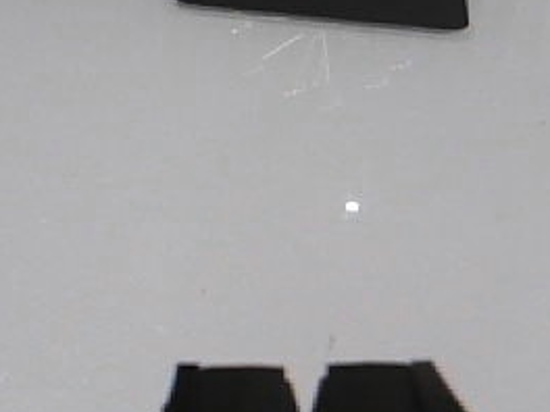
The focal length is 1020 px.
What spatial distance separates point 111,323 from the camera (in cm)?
35.2

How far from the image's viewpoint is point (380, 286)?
0.377 m

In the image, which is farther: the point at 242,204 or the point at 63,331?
the point at 242,204

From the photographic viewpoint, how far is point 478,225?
0.410 m

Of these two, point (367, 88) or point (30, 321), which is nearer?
point (30, 321)

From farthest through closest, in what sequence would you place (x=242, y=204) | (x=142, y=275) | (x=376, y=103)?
(x=376, y=103)
(x=242, y=204)
(x=142, y=275)

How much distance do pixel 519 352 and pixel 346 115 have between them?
162mm

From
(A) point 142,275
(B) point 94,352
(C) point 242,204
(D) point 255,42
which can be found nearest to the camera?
(B) point 94,352

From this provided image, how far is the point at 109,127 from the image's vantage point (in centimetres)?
45.3

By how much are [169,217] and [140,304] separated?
5.2 cm

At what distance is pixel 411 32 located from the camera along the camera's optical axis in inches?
21.67

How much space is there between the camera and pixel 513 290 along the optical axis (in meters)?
0.379

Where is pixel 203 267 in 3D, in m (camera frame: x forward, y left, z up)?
(0.380, 0.026, -0.023)

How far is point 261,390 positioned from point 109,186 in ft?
1.033

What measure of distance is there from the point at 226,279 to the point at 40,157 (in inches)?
4.32

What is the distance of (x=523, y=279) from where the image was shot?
15.10 inches

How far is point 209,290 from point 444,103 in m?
0.179

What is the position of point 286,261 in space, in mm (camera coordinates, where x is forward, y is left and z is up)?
(385, -4, -21)

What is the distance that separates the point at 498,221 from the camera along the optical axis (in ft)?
1.356

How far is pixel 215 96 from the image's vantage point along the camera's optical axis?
0.480 meters

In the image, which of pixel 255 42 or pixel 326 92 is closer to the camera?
pixel 326 92

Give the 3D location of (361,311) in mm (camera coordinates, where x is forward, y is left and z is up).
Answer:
(364, -31, -37)

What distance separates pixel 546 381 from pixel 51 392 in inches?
6.33
